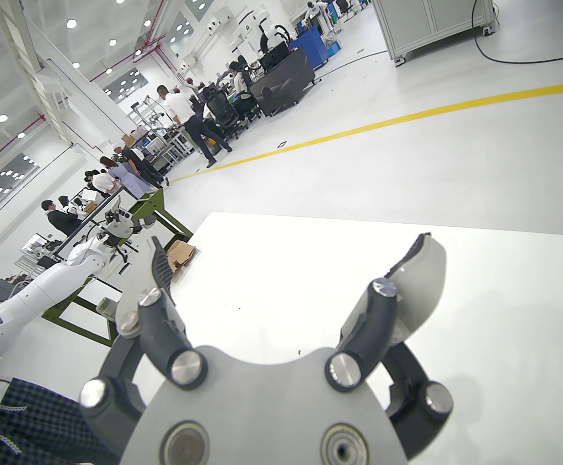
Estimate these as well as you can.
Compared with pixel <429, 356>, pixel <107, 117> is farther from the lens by eleven feet.
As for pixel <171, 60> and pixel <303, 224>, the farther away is pixel <171, 60>.
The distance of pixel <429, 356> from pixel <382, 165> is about five feet.
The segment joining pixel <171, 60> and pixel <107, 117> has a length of nine feet.
